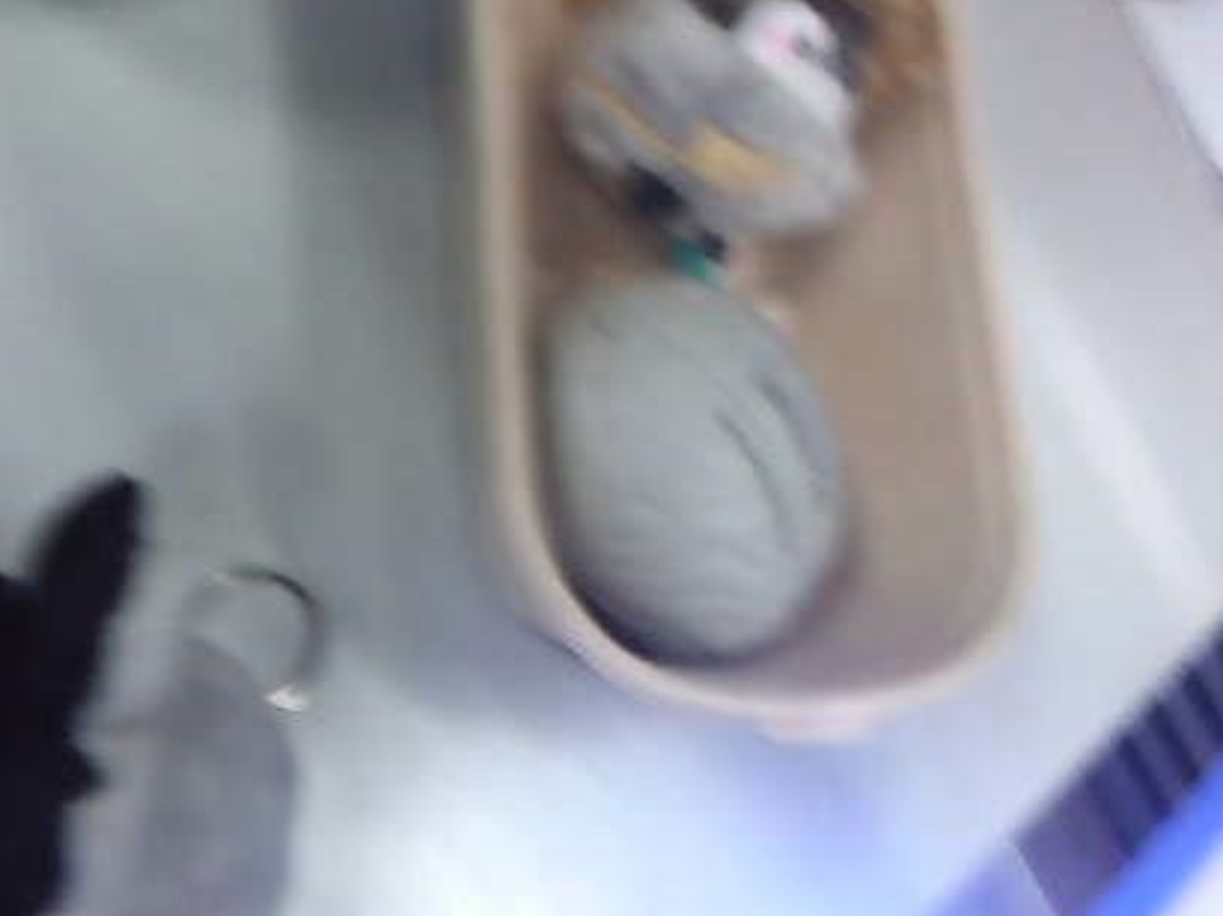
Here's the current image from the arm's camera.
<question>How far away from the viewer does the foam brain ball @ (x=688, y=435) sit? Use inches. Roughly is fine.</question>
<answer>Around 9 in.</answer>
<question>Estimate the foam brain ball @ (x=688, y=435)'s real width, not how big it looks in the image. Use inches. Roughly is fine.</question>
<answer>Just about 2 in.</answer>
